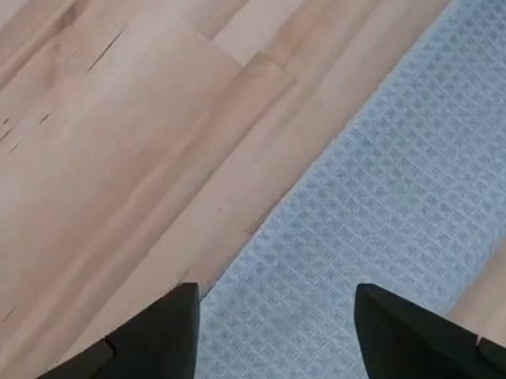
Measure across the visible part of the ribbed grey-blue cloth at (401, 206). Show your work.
True span ≈ 10.0 cm
Endpoints: (326, 150), (480, 267)
Apparent span = √((480 − 326)² + (267 − 150)²) = 193 px
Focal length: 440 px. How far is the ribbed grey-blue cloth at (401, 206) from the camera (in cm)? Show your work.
Distance from the camera = focal length × true span ÷ apparent span = 440 × 10.0 ÷ 193 = 22.8 cm
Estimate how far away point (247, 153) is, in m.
0.228
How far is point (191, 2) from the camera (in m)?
0.237
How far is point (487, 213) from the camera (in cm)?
23.1
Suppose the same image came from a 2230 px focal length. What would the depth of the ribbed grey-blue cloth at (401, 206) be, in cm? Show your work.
Distance from the camera = focal length × true span ÷ apparent span = 2230 × 10.0 ÷ 193 = 115.5 cm
